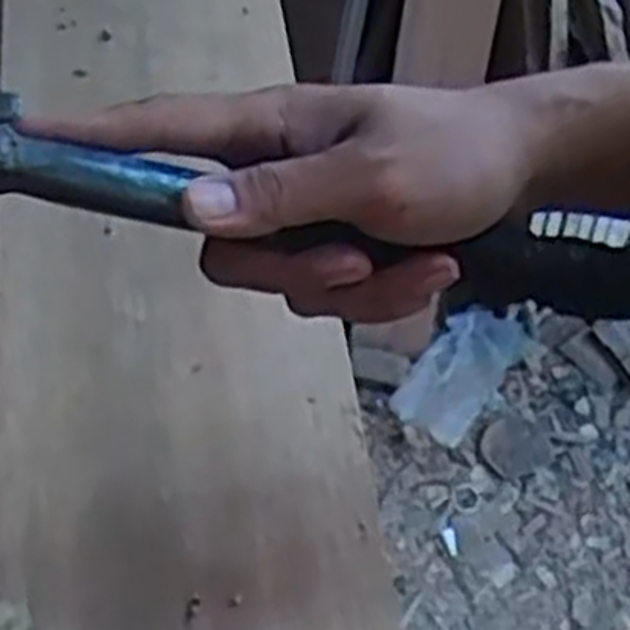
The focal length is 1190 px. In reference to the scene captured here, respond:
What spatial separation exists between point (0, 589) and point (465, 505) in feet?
3.465

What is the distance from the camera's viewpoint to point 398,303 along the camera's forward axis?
0.438 m

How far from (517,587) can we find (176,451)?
986mm

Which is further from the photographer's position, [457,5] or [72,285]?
[457,5]

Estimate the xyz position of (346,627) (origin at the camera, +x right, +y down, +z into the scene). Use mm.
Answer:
(14, 140, 550)

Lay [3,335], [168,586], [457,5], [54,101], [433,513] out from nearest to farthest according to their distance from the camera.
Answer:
[168,586] → [3,335] → [54,101] → [457,5] → [433,513]

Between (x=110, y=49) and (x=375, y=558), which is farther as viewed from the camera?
(x=110, y=49)

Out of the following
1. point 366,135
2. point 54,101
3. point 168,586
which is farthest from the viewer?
point 54,101

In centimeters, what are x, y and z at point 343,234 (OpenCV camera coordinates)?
(1.0, -2.8, 41.3)

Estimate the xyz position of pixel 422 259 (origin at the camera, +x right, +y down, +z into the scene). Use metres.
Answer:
(0.038, -0.020, 0.423)

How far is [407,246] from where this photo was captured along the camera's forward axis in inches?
16.51

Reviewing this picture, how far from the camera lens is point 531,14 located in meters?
1.338

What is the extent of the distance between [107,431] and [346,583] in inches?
5.62

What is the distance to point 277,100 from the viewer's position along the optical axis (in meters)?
0.415

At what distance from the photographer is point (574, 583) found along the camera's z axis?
1.508m

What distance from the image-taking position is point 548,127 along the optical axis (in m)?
0.430

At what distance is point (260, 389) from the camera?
62.3cm

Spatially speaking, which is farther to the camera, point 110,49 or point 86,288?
point 110,49

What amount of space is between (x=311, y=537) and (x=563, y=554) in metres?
1.024

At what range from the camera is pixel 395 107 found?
0.414 meters

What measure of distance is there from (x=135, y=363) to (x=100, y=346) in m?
0.021

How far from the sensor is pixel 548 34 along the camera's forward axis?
133.7 centimetres

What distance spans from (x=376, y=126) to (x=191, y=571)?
25.3cm
